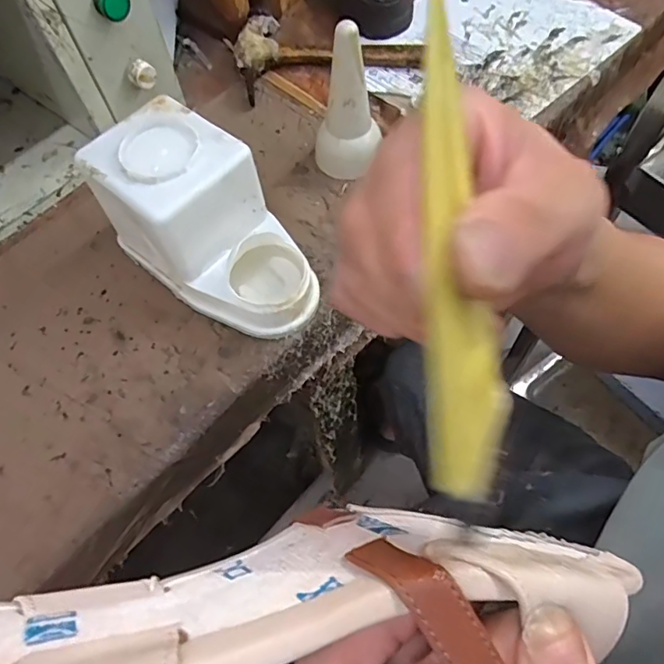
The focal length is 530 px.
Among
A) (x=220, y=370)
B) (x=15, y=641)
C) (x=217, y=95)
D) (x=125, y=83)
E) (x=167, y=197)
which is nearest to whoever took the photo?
(x=15, y=641)

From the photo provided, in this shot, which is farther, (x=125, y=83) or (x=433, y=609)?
(x=125, y=83)

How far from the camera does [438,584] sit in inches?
4.54

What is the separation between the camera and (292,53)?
60.9cm

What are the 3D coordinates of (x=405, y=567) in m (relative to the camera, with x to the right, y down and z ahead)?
(0.016, 0.052, 0.117)

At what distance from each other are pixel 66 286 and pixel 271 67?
1.150ft

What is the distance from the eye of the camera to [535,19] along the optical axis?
2.095 ft

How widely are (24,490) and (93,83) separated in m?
0.377

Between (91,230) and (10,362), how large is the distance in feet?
0.498

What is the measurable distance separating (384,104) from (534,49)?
0.193 meters

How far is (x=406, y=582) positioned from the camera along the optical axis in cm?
11.4

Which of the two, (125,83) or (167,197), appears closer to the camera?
(167,197)

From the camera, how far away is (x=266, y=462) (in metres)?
1.019

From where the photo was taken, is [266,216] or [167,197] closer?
[167,197]

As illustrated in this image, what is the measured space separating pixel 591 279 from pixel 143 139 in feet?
1.141

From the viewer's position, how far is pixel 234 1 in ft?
2.046

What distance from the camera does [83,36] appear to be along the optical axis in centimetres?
47.7

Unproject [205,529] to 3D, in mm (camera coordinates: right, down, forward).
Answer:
(-240, 374, 1000)

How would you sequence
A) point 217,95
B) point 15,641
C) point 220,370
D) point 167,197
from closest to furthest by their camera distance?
point 15,641, point 167,197, point 220,370, point 217,95

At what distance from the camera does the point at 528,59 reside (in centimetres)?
60.6

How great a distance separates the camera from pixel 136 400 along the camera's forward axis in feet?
1.442

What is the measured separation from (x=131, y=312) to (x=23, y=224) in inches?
6.61

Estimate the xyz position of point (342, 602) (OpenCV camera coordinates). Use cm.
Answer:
(0.2, 5.7, 11.2)
